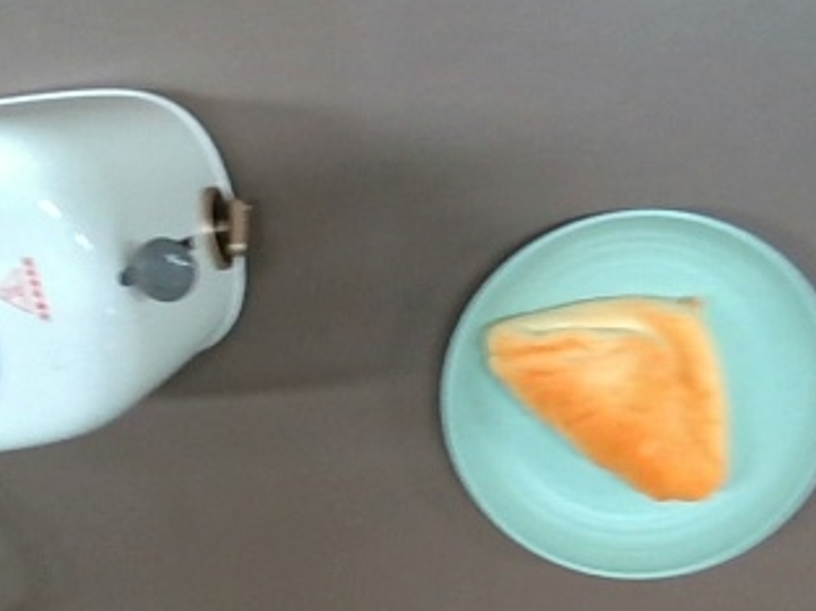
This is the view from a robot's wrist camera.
If your gaze crosses the photo side to side and lands on the toaster earlier than the triangular pastry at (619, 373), which edge is it heading toward, right or left? right
A vertical partition drawn in the image halfway between the toaster and the triangular pastry splits the picture in two. Which part holds the triangular pastry: left or right? right
In a per-half count of items, which half's total, left or right, does the green plate at (539, 490) add to? right
Would it be a mistake to say the triangular pastry is smaller than the green plate at (539, 490)? no
